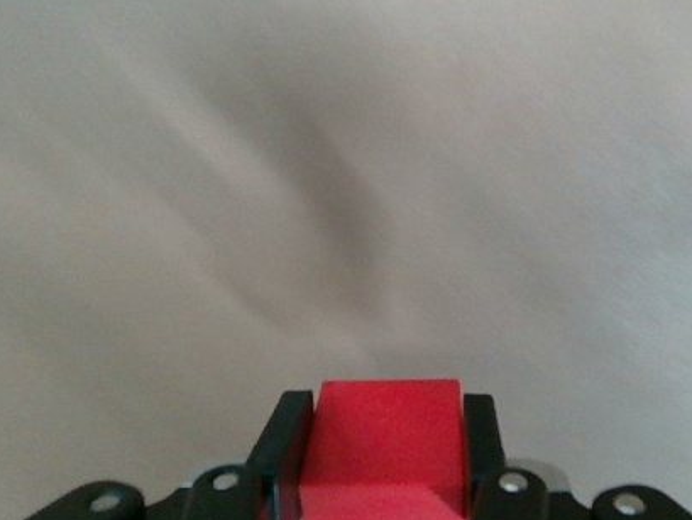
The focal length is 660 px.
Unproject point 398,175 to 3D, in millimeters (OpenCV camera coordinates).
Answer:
(16, -26, 196)

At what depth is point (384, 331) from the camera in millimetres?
219

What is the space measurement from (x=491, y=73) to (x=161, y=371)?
0.150 meters

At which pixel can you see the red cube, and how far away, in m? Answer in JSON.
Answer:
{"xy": [379, 500], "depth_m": 0.141}

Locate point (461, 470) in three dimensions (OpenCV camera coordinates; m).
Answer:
(0.025, 0.044, 0.140)

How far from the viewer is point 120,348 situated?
0.773 ft

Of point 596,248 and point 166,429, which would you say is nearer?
point 596,248

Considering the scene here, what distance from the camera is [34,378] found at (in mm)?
243

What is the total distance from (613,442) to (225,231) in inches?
5.98

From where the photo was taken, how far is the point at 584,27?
169 mm

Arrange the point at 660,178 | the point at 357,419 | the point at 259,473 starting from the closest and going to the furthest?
the point at 259,473, the point at 357,419, the point at 660,178

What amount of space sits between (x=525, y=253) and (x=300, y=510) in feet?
0.329

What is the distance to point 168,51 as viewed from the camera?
19.2 cm

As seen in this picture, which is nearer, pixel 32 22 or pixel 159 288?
pixel 32 22

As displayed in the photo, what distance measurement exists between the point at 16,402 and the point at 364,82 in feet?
0.551

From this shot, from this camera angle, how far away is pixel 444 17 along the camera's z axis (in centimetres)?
17.5

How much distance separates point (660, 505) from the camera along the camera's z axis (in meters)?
0.106

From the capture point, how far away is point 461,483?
137mm
